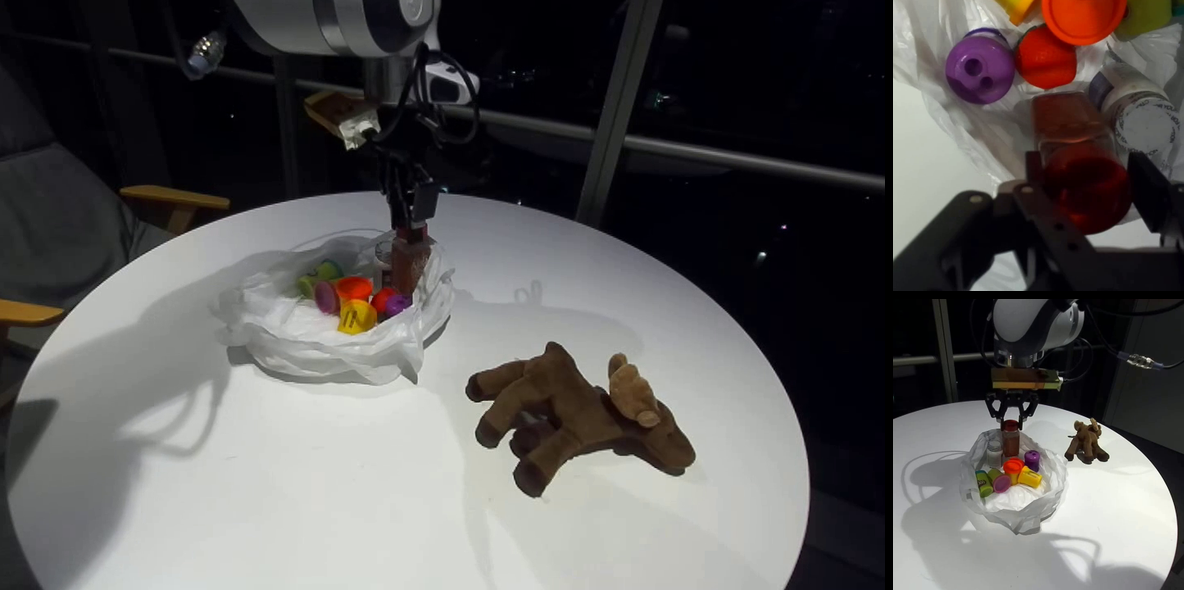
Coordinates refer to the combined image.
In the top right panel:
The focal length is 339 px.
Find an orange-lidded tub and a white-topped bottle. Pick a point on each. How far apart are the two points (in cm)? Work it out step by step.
Orange-lidded tub: at (1084, 2), depth: about 20.8 cm
White-topped bottle: at (1146, 125), depth: about 20.8 cm
Gap in the image plane: about 8.5 cm
Depth gap = 20.8 - 20.8 = 0.0 cm
Distance = sqrt(gap in the image plane^2 + depth gap^2) = sqrt(8.5^2 + 0.0^2) = 8.5 cm
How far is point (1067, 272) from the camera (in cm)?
7.7
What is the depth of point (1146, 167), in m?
0.147
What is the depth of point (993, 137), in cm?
21.9
